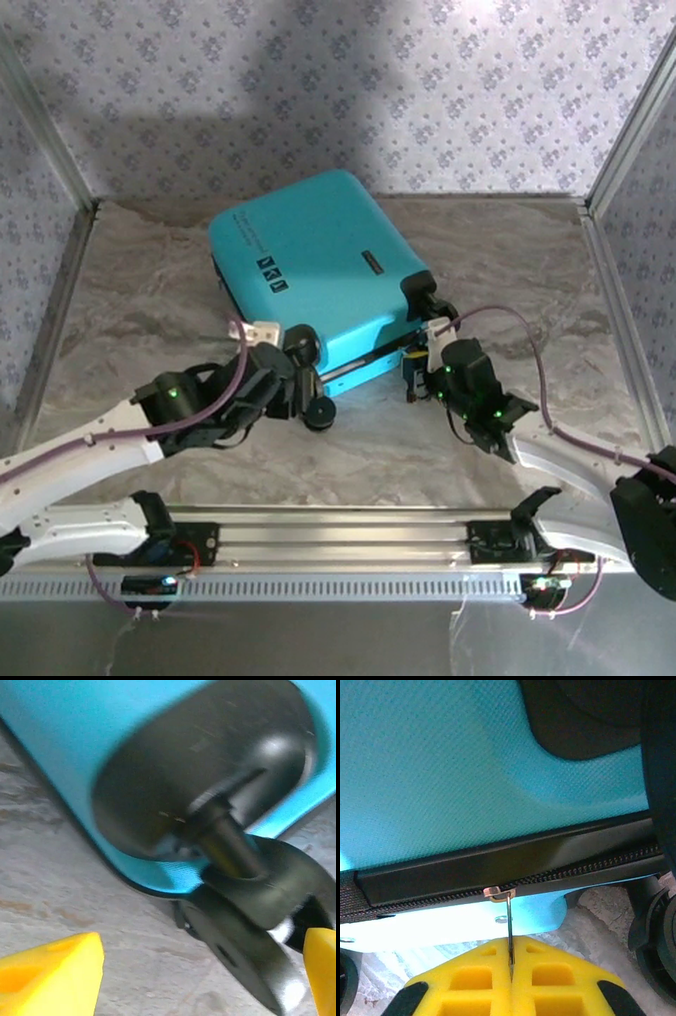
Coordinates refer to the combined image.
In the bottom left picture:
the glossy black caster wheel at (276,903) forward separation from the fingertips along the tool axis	1 cm.
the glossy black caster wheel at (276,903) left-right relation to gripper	Right.
